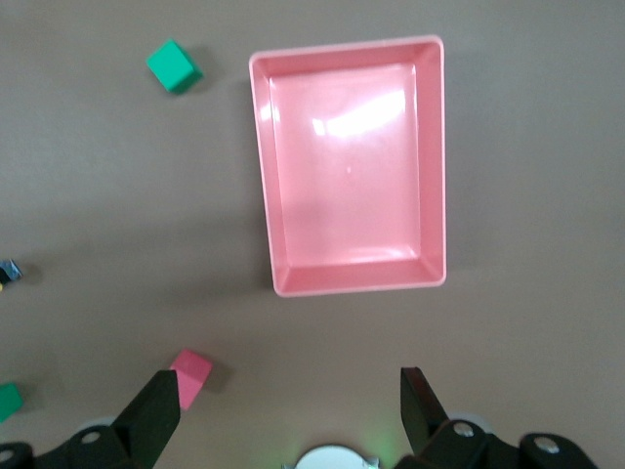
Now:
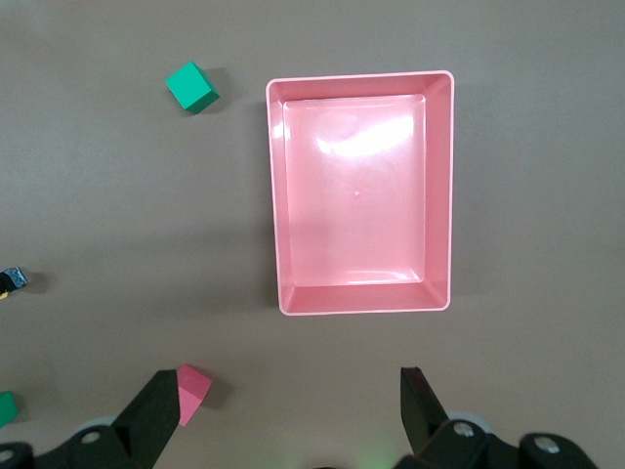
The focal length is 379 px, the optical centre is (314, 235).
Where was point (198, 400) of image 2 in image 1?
[199, 383]
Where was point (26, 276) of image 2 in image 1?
[20, 268]
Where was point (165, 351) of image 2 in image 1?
[164, 337]
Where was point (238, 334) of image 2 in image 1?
[236, 317]
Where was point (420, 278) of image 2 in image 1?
[416, 254]
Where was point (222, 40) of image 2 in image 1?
[202, 16]
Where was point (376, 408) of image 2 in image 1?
[377, 385]
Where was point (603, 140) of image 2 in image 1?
[600, 104]
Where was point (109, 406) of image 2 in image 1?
[112, 394]
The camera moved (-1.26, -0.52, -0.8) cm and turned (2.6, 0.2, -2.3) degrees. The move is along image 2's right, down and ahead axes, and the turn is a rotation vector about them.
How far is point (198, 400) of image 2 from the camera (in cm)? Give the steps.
Match in image 1: (199, 383)
Lens distortion: small
Without the rotation = (199, 383) rotated by (-2.6, -0.2, 2.3) degrees = (189, 398)
Shift in x = 189 − 198 = -9 px, too small to triangulate
Depth ≈ 61.7 cm
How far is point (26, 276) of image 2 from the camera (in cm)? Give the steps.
Match in image 1: (20, 268)
Lens distortion: small
Without the rotation = (20, 268) rotated by (-2.6, -0.2, 2.3) degrees = (15, 274)
Shift in x = 15 − 26 = -11 px
Pixels from centre = 15 − 314 = -299 px
Depth = (focal length × move right − pixels from centre × move ahead) ÷ shift = (379 × (-1.26) − (-299) × (-0.8)) ÷ (-11) = (-477.54 − 239.2) ÷ (-11) = -716.74 ÷ (-11) = 65.2 cm
